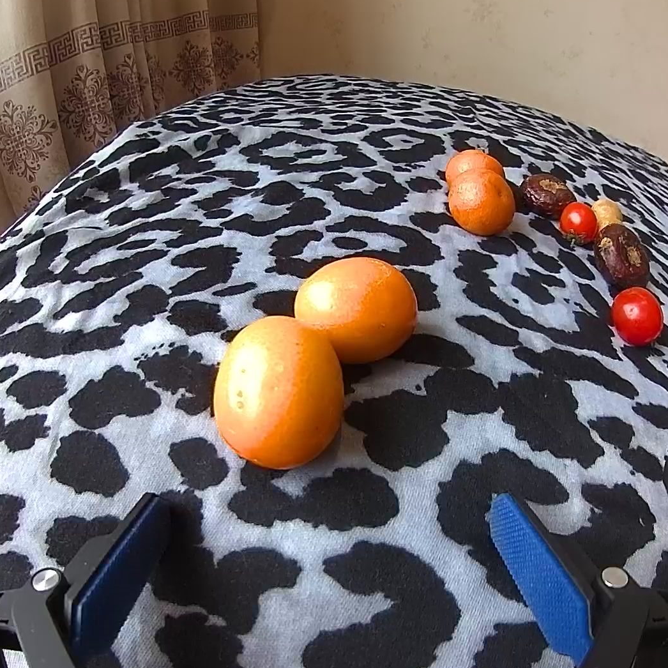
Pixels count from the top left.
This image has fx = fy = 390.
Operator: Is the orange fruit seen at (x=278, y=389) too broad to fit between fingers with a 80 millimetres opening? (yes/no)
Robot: no
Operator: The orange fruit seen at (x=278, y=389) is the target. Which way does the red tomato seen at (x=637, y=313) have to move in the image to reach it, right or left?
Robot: left
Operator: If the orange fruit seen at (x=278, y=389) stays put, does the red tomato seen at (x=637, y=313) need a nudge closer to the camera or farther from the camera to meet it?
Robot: closer
